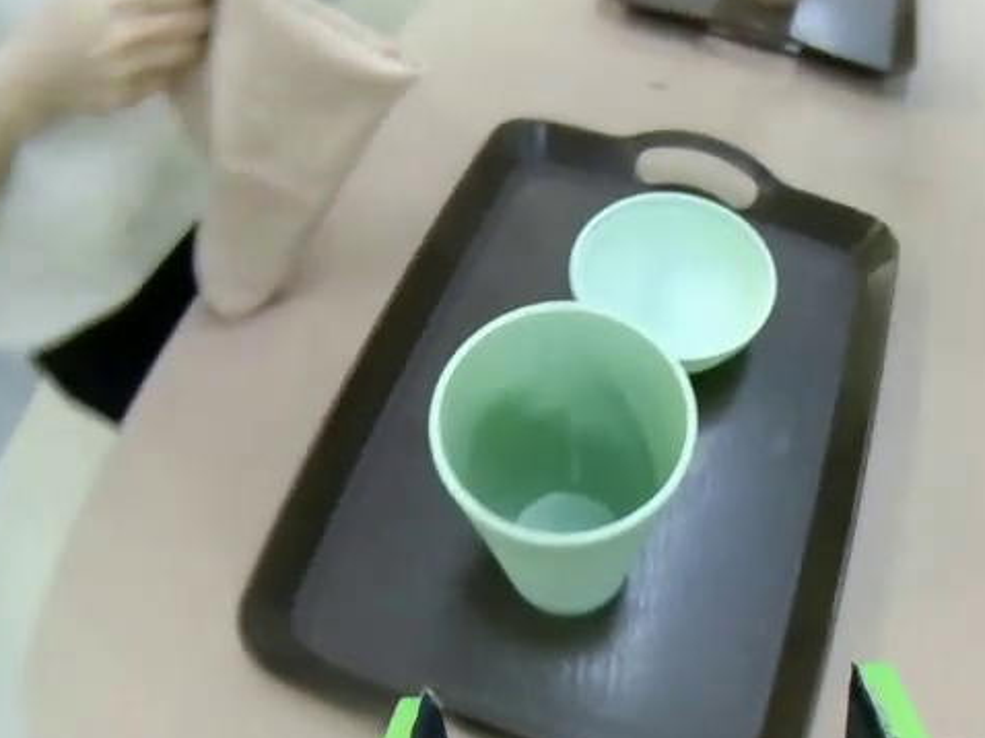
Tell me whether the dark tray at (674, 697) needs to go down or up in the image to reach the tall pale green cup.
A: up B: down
A: up
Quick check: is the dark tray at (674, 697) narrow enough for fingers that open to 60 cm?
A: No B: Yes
B: Yes
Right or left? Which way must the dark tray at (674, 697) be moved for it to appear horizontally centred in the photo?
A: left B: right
A: left
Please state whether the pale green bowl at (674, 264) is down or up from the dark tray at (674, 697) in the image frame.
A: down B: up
B: up
